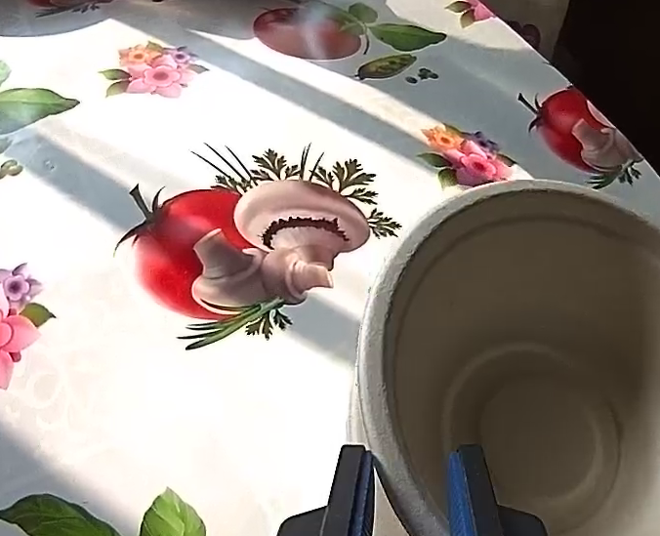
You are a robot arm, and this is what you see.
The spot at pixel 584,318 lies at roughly 0.181 metres from the camera.
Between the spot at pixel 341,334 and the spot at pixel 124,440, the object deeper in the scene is the spot at pixel 341,334.
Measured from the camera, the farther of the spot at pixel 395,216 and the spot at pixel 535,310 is the spot at pixel 395,216.
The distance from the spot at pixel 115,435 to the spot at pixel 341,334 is 0.091 metres.
